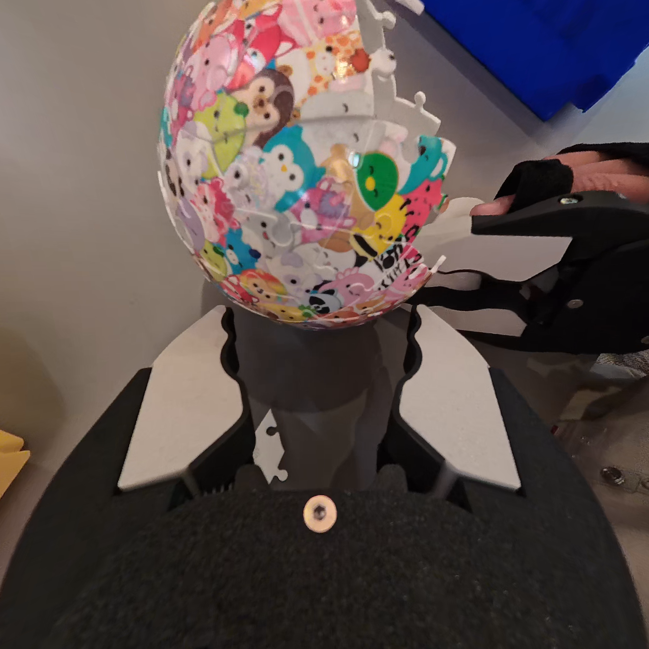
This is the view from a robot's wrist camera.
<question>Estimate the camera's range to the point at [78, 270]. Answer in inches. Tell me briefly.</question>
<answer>From where the picture was taken, the point at [78, 270] is about 6.4in away.</answer>
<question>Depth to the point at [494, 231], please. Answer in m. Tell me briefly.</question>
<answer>From the viewpoint of this photo, the point at [494, 231] is 0.127m away.</answer>
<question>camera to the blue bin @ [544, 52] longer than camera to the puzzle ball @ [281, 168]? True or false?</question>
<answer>True</answer>
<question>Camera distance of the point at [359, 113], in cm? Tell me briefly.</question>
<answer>Looking through the camera, the point at [359, 113] is about 6.3cm away.</answer>
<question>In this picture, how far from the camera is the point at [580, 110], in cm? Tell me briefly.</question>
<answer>The camera is separated from the point at [580, 110] by 30.1cm.</answer>
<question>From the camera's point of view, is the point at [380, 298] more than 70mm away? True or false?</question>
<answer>True</answer>
